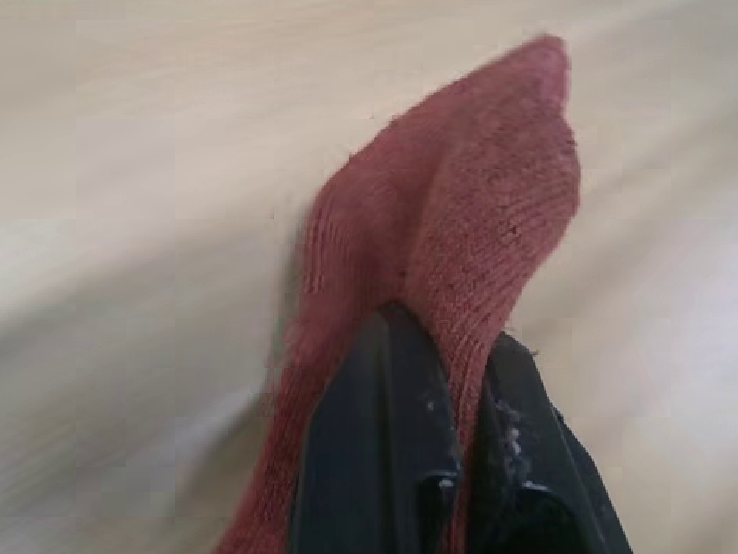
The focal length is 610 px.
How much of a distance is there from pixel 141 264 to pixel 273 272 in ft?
0.096

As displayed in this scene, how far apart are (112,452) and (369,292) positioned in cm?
5.7

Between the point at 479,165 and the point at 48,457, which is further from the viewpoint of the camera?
the point at 48,457

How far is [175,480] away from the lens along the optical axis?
0.369ft

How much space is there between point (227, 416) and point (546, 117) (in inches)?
3.22

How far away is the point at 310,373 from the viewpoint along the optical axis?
0.108m

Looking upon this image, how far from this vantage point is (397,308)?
7.7cm

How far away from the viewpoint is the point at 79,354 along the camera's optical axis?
0.401 feet

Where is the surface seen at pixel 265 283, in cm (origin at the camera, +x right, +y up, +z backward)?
(-2.4, -0.2, -13.9)

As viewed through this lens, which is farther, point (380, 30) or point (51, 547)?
point (380, 30)

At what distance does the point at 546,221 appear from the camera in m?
0.077

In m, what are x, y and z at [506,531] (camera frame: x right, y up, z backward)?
(0.014, -0.026, -0.062)

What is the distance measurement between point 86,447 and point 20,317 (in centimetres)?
3.2

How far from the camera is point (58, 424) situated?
0.114 m

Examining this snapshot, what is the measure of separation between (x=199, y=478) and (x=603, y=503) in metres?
0.077

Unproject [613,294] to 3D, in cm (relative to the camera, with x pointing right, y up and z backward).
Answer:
(6.7, -0.5, -16.5)

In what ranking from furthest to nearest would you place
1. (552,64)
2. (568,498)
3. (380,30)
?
(380,30) > (552,64) > (568,498)

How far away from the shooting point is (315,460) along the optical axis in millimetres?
62

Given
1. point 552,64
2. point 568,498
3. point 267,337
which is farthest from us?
point 267,337

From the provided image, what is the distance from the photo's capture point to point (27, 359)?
12.0 centimetres

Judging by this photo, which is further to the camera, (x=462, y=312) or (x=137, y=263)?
(x=137, y=263)

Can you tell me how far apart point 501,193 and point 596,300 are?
3.85 inches

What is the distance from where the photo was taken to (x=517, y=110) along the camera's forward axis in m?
0.085
